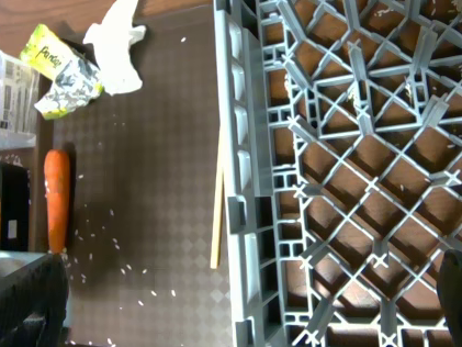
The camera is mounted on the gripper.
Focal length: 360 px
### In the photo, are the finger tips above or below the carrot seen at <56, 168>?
In the photo, the finger tips are below the carrot seen at <56, 168>.

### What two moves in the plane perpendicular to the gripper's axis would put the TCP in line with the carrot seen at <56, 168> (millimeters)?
It's 254 mm to the left and 133 mm down in the gripper's frame.

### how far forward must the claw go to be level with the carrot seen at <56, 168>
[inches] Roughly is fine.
Around 13 in to go.

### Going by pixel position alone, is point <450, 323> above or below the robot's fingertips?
In the picture, point <450, 323> is below the robot's fingertips.

